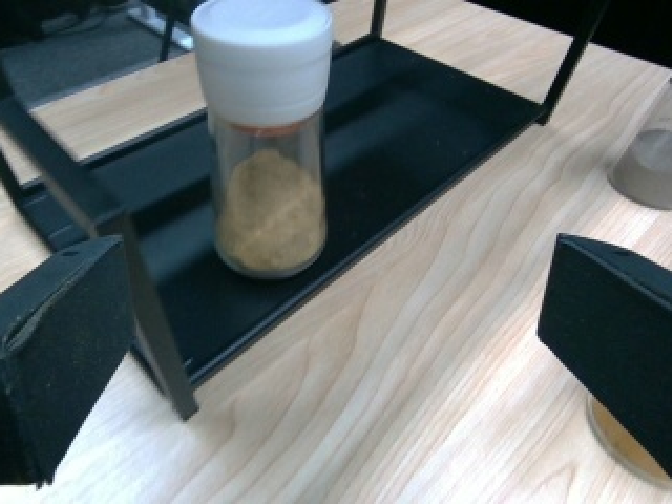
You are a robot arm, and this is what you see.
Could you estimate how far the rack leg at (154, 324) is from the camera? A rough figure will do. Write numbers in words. Seventeen centimetres.
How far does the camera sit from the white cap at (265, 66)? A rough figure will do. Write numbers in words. Eighteen centimetres.
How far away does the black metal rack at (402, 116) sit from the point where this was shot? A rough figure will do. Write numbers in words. Forty-three centimetres.
